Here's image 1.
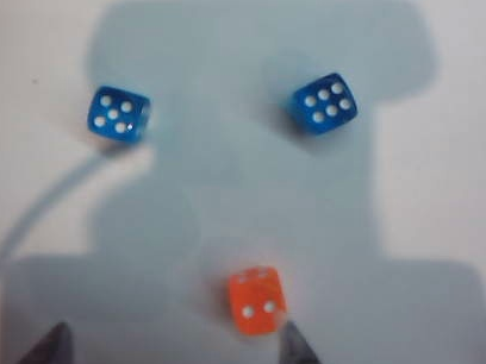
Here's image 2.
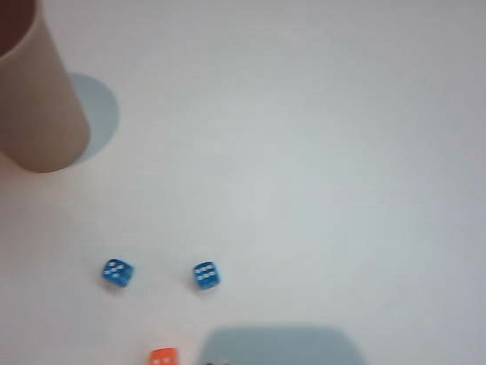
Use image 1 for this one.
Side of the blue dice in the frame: left.
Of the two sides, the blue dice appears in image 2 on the left.
